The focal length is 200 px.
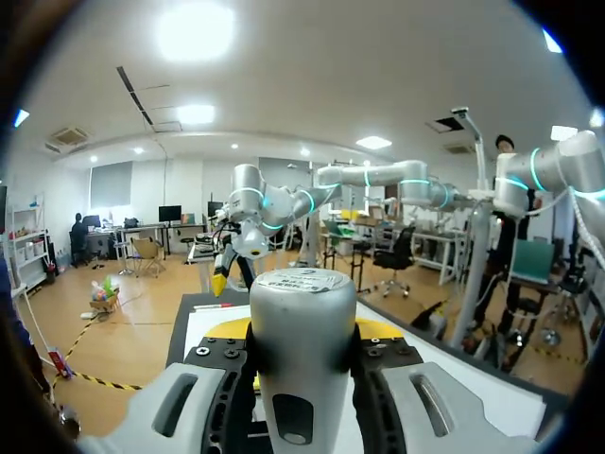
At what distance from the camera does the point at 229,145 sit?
3.904 metres

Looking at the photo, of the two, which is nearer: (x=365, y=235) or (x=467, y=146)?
(x=365, y=235)

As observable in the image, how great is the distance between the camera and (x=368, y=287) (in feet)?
8.938

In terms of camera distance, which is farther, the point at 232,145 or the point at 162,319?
the point at 232,145

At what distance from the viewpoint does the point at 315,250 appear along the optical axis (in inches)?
100.85

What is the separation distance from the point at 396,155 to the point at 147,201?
6.460 m

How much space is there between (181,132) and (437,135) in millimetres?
4871

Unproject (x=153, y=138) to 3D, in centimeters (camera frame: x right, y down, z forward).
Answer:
(-293.3, -182.9, 264.5)

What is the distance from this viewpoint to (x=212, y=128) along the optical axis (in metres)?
3.064

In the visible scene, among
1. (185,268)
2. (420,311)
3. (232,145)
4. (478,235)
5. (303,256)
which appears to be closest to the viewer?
(478,235)

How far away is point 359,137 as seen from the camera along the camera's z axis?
3774 millimetres

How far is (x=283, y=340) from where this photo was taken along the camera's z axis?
0.235 ft

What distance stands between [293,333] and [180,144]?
4.625 meters

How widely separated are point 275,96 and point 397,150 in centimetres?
330.1

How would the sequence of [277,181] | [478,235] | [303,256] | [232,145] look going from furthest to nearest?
[277,181] > [232,145] > [303,256] > [478,235]

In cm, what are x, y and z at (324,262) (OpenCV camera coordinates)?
(24.9, 40.6, 287.0)

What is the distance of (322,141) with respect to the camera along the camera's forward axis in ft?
13.491

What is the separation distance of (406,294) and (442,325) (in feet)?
4.289

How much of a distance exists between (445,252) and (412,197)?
8.235 ft

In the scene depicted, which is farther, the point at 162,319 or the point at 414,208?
the point at 414,208

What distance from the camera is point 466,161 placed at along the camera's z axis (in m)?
3.327

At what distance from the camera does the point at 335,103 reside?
244.4 cm

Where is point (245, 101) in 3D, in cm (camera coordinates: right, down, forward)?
(-88.3, -188.8, 229.5)
